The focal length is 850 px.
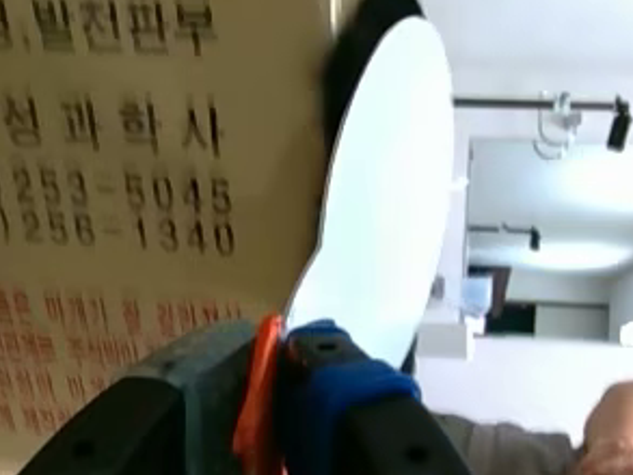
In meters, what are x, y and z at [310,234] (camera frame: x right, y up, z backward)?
(-0.001, 0.000, -0.145)

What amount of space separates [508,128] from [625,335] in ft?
2.856

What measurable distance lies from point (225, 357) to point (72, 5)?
0.203 ft

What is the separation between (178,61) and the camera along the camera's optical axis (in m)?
0.135

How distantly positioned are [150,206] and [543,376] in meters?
2.421

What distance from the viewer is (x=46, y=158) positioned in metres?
0.147

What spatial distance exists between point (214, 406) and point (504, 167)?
272.3cm

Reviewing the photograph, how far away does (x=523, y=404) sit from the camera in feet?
7.943

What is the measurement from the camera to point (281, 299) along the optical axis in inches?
5.95

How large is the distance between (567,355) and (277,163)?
242.8 cm

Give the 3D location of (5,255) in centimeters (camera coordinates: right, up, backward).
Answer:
(-5.7, -0.4, -15.8)

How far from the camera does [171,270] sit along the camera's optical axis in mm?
153

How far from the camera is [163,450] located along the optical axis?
0.295 feet

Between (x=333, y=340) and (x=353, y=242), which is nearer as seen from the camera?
(x=333, y=340)

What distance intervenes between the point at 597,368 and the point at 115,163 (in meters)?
2.443

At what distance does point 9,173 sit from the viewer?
0.150 meters

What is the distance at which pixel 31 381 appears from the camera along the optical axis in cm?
17.1

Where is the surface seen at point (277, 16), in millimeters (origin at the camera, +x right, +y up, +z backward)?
(-6, 33, -130)

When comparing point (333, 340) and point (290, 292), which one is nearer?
point (333, 340)

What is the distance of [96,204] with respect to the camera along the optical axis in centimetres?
14.9
